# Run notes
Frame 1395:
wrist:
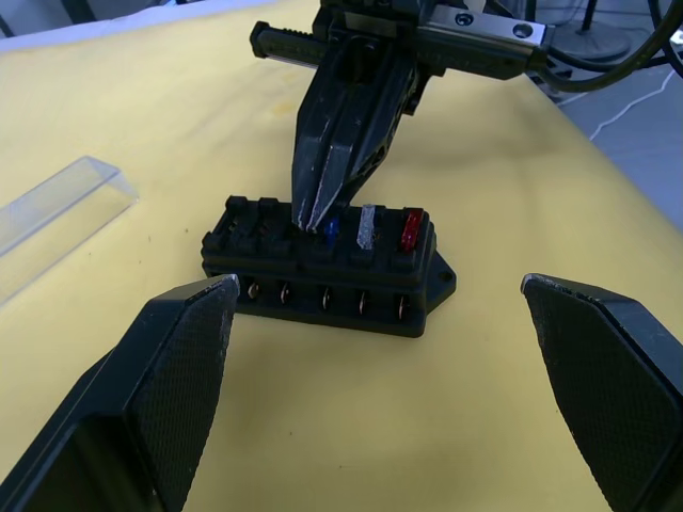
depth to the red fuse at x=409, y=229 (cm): 14
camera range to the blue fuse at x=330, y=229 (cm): 15
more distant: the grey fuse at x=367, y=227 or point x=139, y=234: point x=139, y=234
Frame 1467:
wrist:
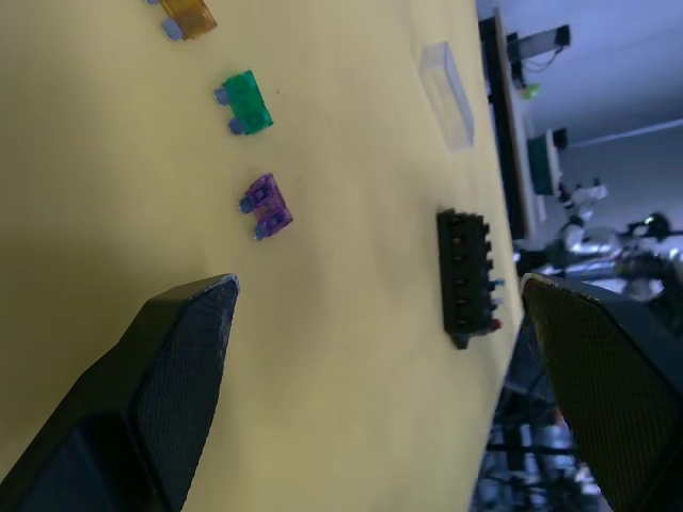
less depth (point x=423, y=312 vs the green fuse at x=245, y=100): green fuse at x=245, y=100
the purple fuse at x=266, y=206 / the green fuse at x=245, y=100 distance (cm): 3
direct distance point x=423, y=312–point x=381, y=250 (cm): 7
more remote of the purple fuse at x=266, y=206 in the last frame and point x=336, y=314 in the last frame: point x=336, y=314 in the last frame
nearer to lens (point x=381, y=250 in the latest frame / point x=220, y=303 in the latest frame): point x=220, y=303 in the latest frame
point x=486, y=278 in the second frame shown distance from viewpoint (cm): 30
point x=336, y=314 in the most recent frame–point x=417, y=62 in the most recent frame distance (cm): 24
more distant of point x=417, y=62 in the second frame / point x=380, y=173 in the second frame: point x=417, y=62 in the second frame
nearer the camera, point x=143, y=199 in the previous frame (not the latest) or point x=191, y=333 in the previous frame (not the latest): point x=191, y=333 in the previous frame (not the latest)
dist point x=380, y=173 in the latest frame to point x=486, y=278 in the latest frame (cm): 12
